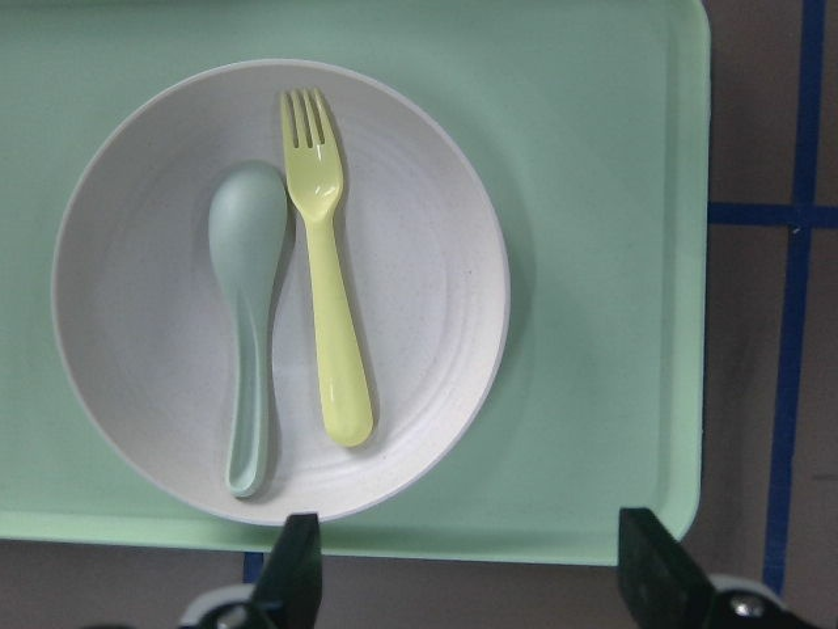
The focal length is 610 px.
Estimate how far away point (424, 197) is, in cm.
27.4
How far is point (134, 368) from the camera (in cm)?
27.8
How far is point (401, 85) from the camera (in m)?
0.28
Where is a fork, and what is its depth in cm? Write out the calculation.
Position in the image: (309, 143)
Edge pixels: (304, 89), (347, 446)
Apparent size = √((347 − 304)² + (446 − 89)²) = 360 px
Actual size ≈ 15.8 cm
Depth = focal length × actual size / apparent size = 610 × 15.8 / 360 = 26.8 cm
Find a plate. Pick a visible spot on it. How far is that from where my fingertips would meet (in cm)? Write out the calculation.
Where the fingertips would meet: pixel (466, 535), depth ≈ 16.0 cm
Plate: pixel (144, 326), depth ≈ 27.9 cm
Forward = object depth − fingertip depth = 27.9 − 16.0 = 11.9 cm
Right of the fingertips ≈ -13.9 cm
Down from the fingertips ≈ -5.3 cm
Total distance = √(forward² + right² + down²) = √(11.9² + (-13.9)² + (-5.3)²) = 19.1 cm
